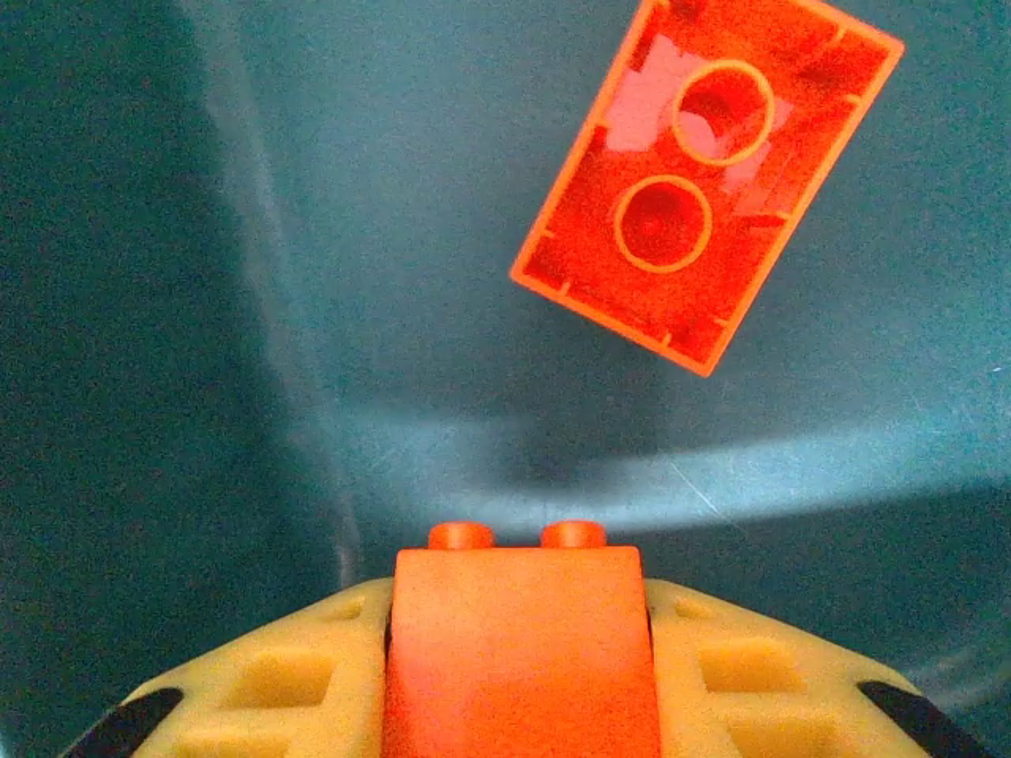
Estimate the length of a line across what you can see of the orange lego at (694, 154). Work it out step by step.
Physical span: about 3.1 cm
Edge pixels: (593, 104), (805, 210)
Span in the image = sqrt((805 - 593)^2 + (210 - 104)^2) = 237 px
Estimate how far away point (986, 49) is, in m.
0.09
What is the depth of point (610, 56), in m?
0.10
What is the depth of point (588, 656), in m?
0.07
